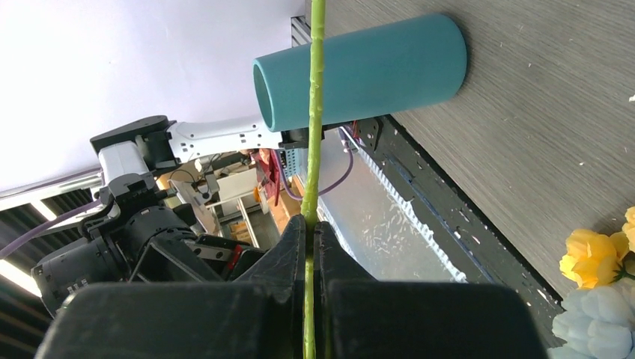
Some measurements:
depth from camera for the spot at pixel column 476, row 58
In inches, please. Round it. It's about 13 inches away.
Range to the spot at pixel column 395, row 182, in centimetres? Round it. I'd say 56 centimetres.
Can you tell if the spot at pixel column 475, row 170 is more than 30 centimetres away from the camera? yes
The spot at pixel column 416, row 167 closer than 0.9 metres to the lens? yes
